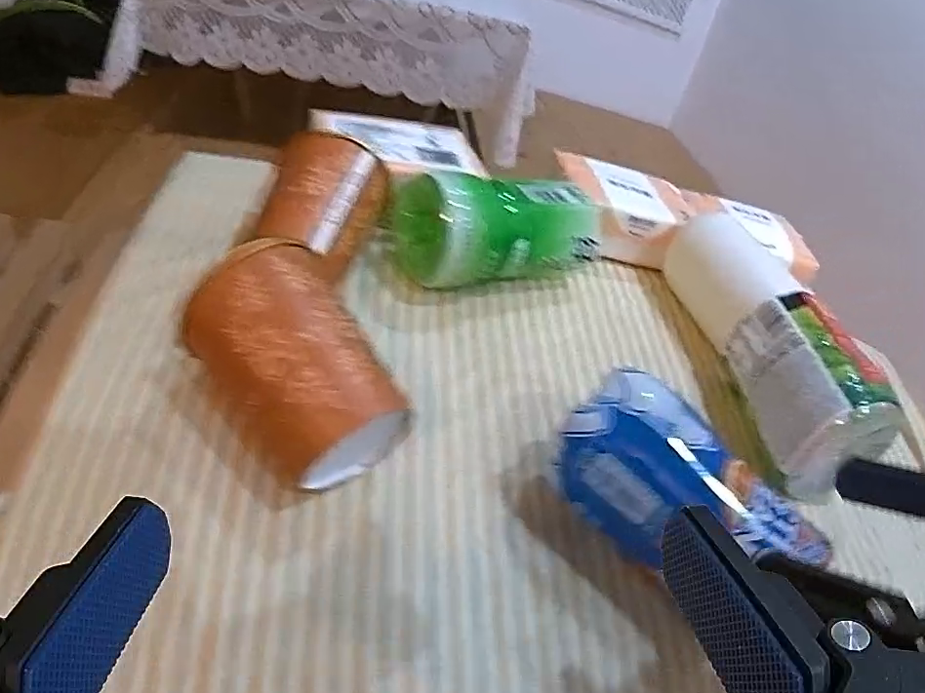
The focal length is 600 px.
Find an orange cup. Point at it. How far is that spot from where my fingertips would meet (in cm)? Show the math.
Where the fingertips would meet: pixel (417, 481), depth ≈ 13.1 cm
Orange cup: pixel (275, 336), depth ≈ 21.9 cm
Ahead = object depth - fingertip depth = 21.9 - 13.1 = 8.8 cm
Right of the fingertips ≈ -5.2 cm
Down from the fingertips ≈ -3.1 cm
Straight-line distance = sqrt(ahead^2 + right^2 + down^2) = sqrt(8.8^2 + (-5.2)^2 + (-3.1)^2) = 10.7 cm
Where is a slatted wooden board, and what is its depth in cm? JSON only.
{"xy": [25, 301], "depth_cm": 30.6}
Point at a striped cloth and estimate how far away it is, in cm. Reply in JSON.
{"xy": [405, 667], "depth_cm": 19.3}
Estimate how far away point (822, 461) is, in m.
0.265
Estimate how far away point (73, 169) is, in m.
0.924
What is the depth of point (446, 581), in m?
0.224
